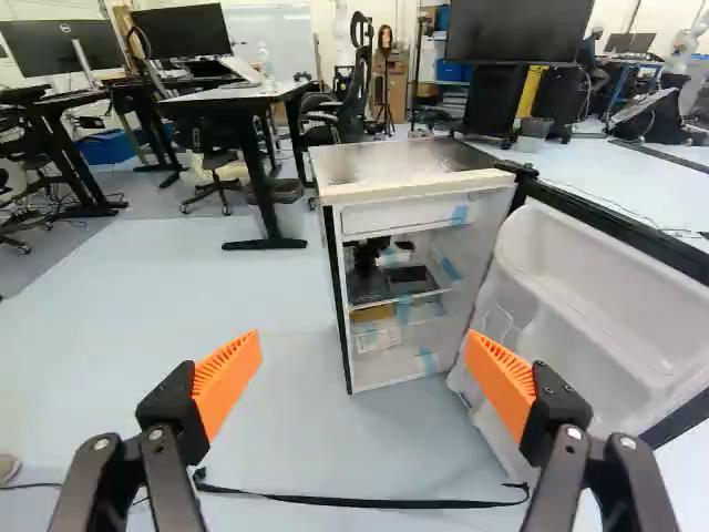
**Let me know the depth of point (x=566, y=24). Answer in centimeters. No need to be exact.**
261 centimeters.

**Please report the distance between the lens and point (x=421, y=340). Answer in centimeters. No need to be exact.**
101 centimeters.

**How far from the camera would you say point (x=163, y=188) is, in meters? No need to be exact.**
2.71 meters.

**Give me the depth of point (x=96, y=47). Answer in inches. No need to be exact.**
67 inches.

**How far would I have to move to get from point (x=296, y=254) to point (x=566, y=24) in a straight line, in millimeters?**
3631 millimeters.

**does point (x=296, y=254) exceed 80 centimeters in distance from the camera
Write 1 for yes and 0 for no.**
1

